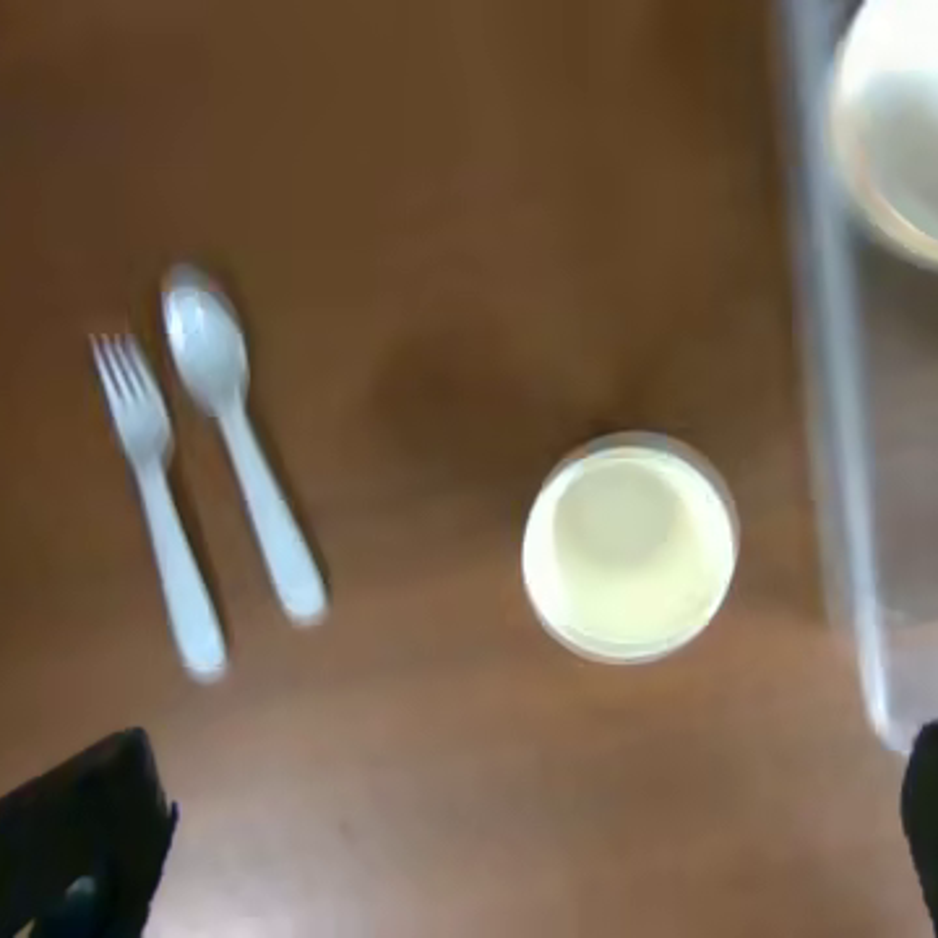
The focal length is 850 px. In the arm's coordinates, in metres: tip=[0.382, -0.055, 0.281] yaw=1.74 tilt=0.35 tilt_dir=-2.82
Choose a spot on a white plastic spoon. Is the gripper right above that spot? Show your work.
White plastic spoon: pixel (241, 446)
Spot straight below the gripper: (577, 497)
Error right in the picture ≈ -0.158 m
Error up in the picture ≈ 0.011 m
Picture right, in the arm's axes = (cos(yaw), sin(yaw)) = (cos(1.74), sin(1.74)) = (-0.168, 0.986)
Picture up, in the arm's axes = (-sin(yaw), cos(yaw)) = (-0.986, -0.168)
Move = error right * picture right + error up * picture up = -0.158 * (-0.168, 0.986) + 0.011 * (-0.986, -0.168) = (0.016, -0.158) m
Goal = tip + move = (0.382, -0.055) + (0.016, -0.158) = (0.398, -0.213) m
Distance to move = sqrt(0.016^2 + (-0.158)^2) = 0.159 m
Lined up (within 0.02 m)? 0.159 >= 0.02, so no
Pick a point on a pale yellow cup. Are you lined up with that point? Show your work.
Pale yellow cup: pixel (626, 545)
Spot straight below the gripper: (577, 497)
Error right in the picture ≈ 0.017 m
Error up in the picture ≈ -0.017 m
Picture right, in the arm's axes = (cos(yaw), sin(yaw)) = (cos(1.74), sin(1.74)) = (-0.168, 0.986)
Picture up, in the arm's axes = (-sin(yaw), cos(yaw)) = (-0.986, -0.168)
Move = error right * picture right + error up * picture up = 0.017 * (-0.168, 0.986) + (-0.017) * (-0.986, -0.168) = (0.014, 0.020) m
Goal = tip + move = (0.382, -0.055) + (0.014, 0.020) = (0.396, -0.035) m
Distance to move = sqrt(0.014^2 + 0.020^2) = 0.024 m
Lined up (within 0.02 m)? 0.024 >= 0.02, so no
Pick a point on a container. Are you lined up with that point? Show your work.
Container: pixel (829, 392)
Spot straight below the gripper: (577, 497)
Error right in the picture ≈ 0.110 m
Error up in the picture ≈ 0.039 m
Picture right, in the arm's axes = (cos(yaw), sin(yaw)) = (cos(1.74), sin(1.74)) = (-0.168, 0.986)
Picture up, in the arm's axes = (-sin(yaw), cos(yaw)) = (-0.986, -0.168)
Move = error right * picture right + error up * picture up = 0.110 * (-0.168, 0.986) + 0.039 * (-0.986, -0.168) = (-0.057, 0.102) m
Goal = tip + move = (0.382, -0.055) + (-0.057, 0.102) = (0.325, 0.047) m
Distance to move = sqrt((-0.057)^2 + 0.102^2) = 0.117 m
Lined up (within 0.02 m)? 0.117 >= 0.02, so no
